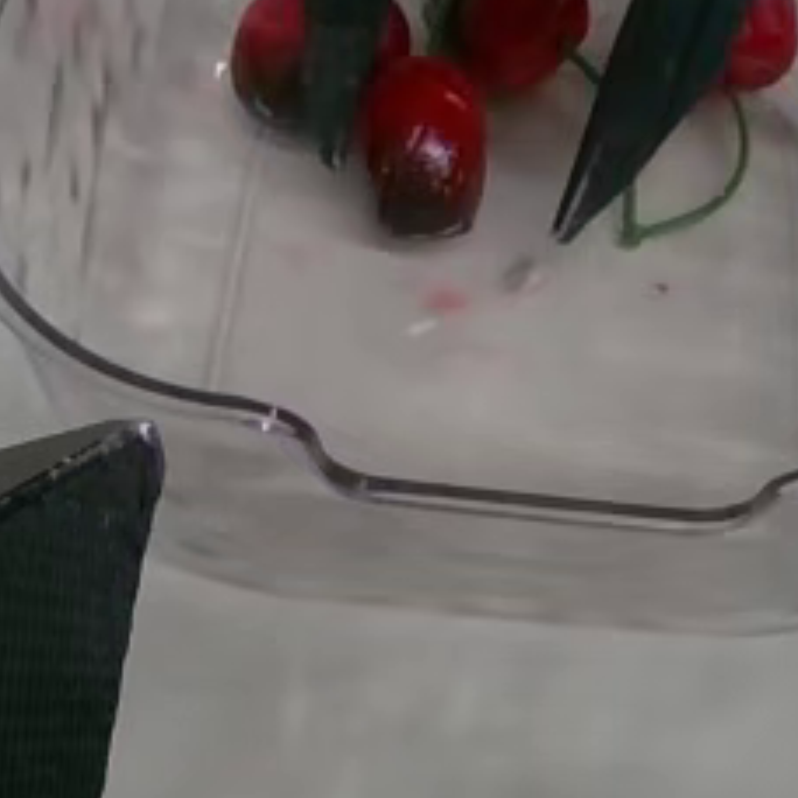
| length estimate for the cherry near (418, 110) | 0.031 metres |
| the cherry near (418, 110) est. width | 0.020 metres |
